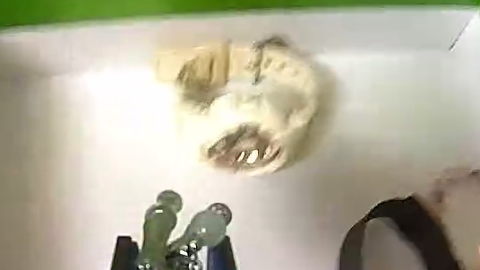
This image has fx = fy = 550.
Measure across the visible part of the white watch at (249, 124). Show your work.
Actual span ≈ 6.1 cm
Edges: (239, 44), (256, 175)
Span in pixels = √((256 - 239)² + (175 - 44)²) = 132 px
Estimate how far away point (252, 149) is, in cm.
22.3
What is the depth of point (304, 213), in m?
0.230
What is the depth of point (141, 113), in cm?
25.2
